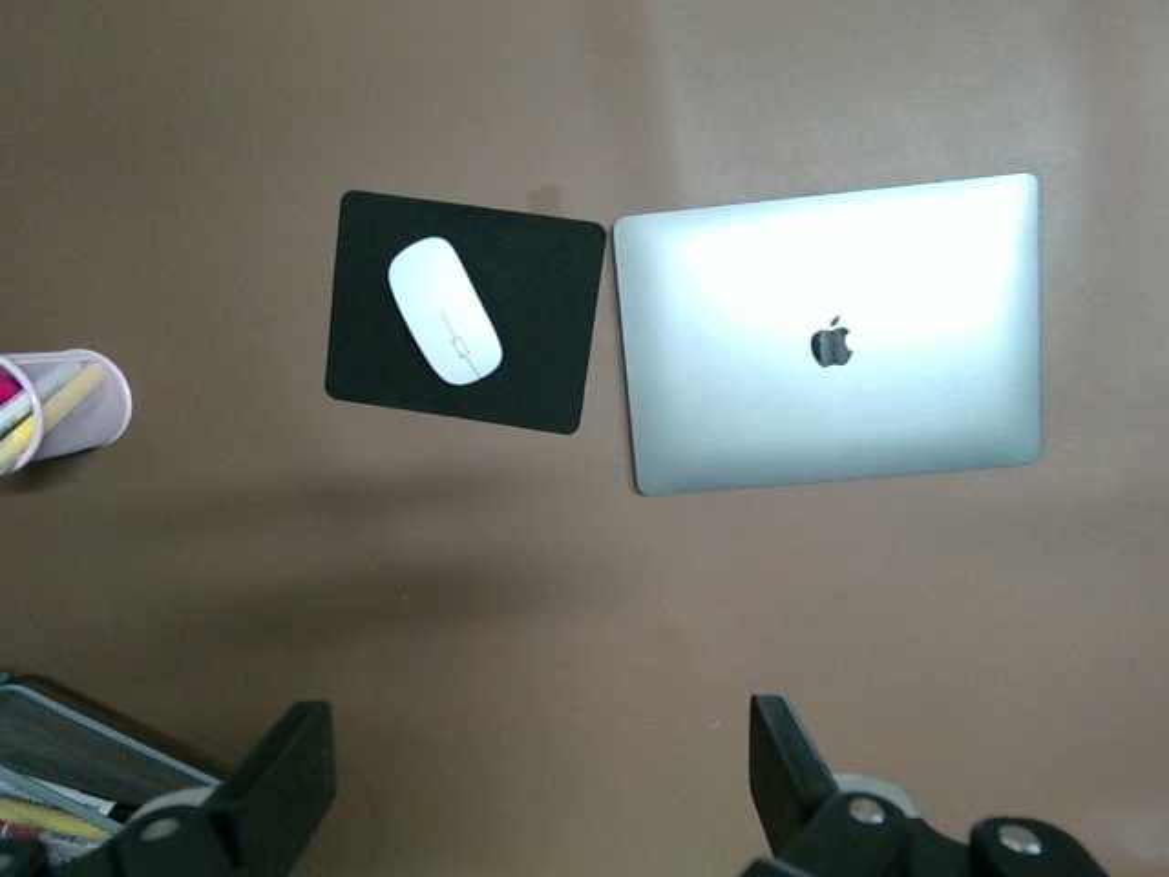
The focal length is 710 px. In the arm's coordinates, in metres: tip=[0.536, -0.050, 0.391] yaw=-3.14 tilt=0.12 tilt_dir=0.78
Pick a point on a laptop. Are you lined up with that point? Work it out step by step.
Laptop: pixel (822, 337)
Spot straight below the gripper: (621, 438)
Error right in the image ≈ 0.150 m
Error up in the image ≈ 0.076 m
Image right, in the arm's axes = (cos(yaw), sin(yaw)) = (cos(-3.14), sin(-3.14)) = (-1.000, -0.002)
Image up, in the arm's axes = (-sin(yaw), cos(yaw)) = (0.002, -1.000)
Move = error right × image right + error up × image up = 0.150 × (-1.000, -0.002) + 0.076 × (0.002, -1.000) = (-0.150, -0.076) m
Goal = tip + move = (0.536, -0.050) + (-0.150, -0.076) = (0.386, -0.126) m
Distance to move = √((-0.150)² + (-0.076)²) = 0.168 m
Lined up (within 0.02 m)? 0.168 ≥ 0.02, so no
